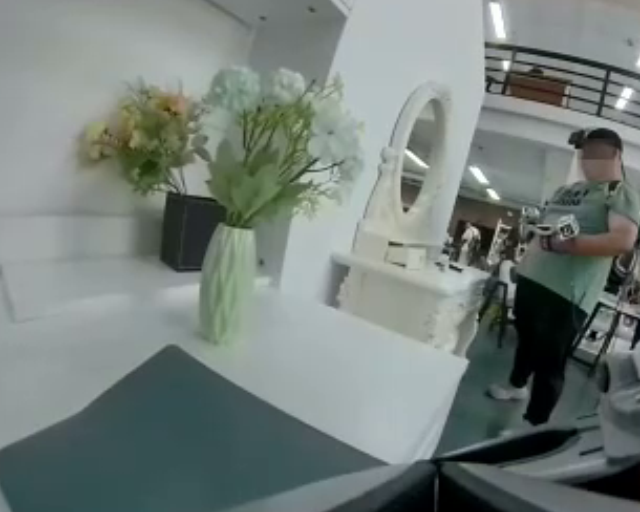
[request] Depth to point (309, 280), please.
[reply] Close to 1.105 m.
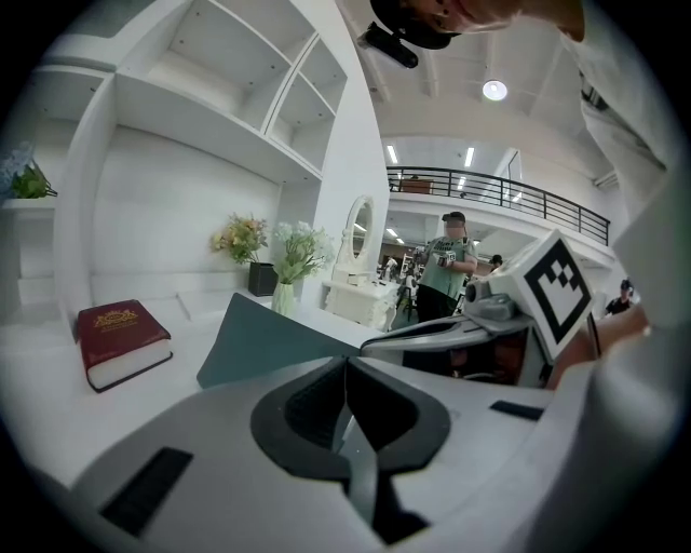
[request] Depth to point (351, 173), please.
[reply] Close to 1.238 m.
